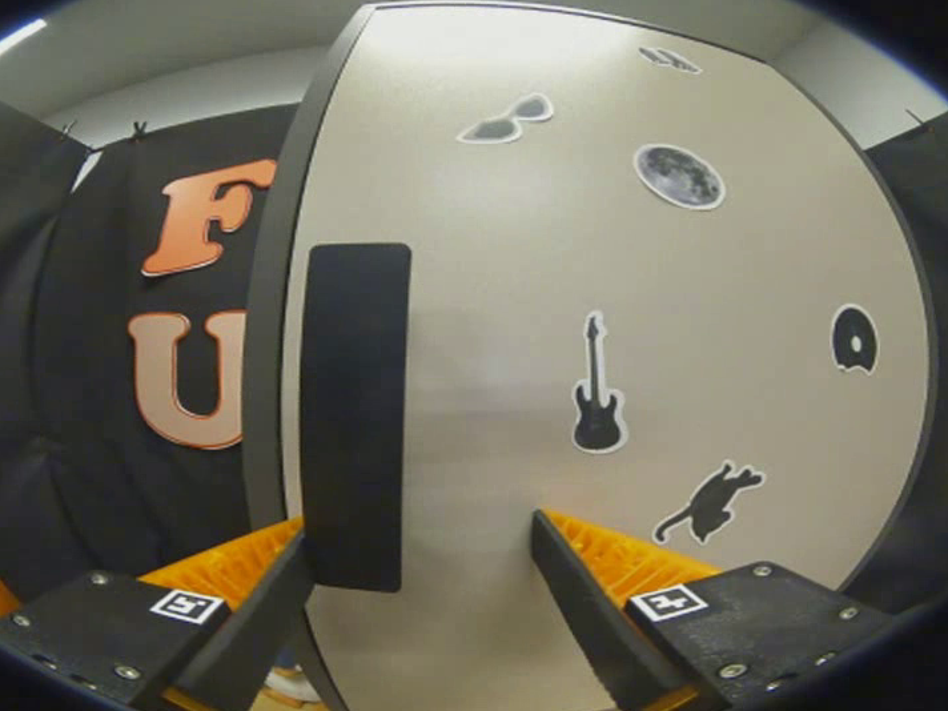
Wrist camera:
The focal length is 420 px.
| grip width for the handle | 3.2 centimetres. |
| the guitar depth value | 16.7 centimetres. |
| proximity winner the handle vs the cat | The handle. |
